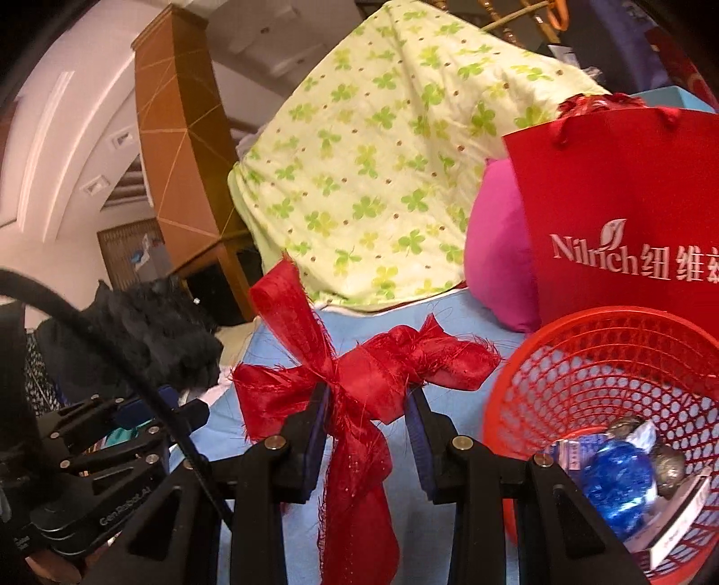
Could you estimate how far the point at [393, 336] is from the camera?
Roughly 12.4 centimetres.

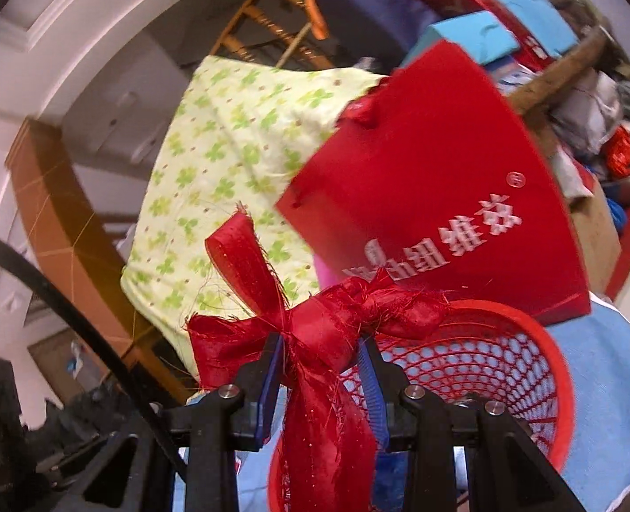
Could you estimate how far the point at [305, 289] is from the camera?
Roughly 103.9 centimetres.

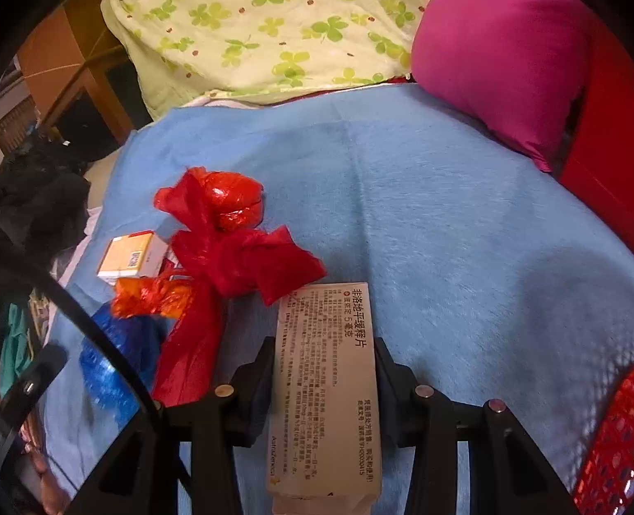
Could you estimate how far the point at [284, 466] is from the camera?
Roughly 6.9 centimetres.

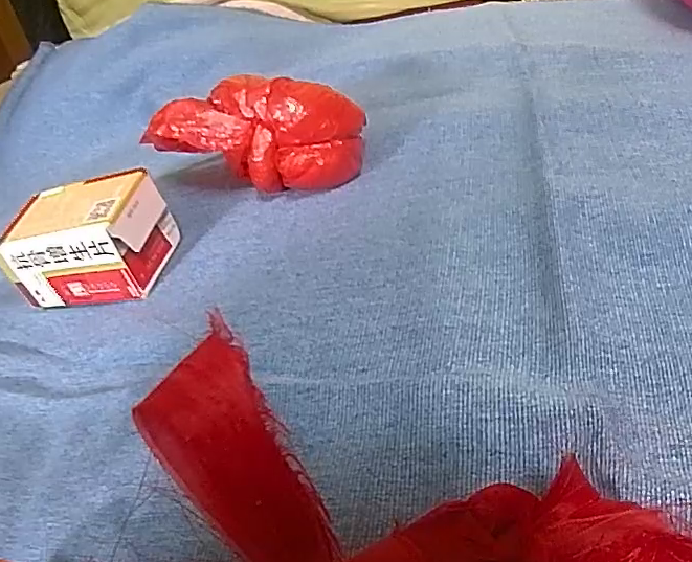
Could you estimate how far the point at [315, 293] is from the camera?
Roughly 24.7 centimetres.

